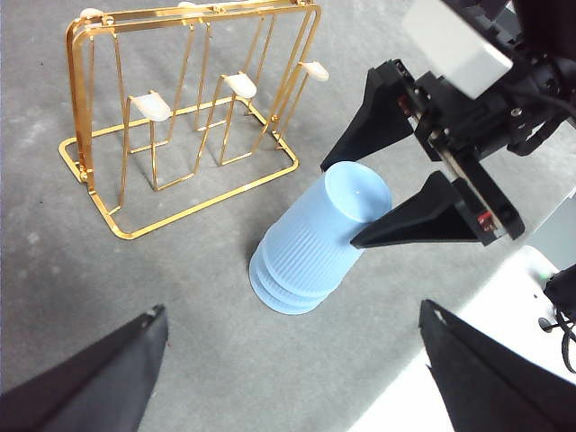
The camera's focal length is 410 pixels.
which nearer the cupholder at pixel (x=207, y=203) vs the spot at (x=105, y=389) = The spot at (x=105, y=389)
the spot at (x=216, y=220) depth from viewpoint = 433 mm
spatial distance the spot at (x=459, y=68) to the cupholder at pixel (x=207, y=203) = 296 mm
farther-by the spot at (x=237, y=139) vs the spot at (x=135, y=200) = 92 mm
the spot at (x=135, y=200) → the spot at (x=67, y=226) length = 65 mm
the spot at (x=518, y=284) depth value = 535 mm
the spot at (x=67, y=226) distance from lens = 376 mm
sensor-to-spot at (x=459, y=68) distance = 215 mm
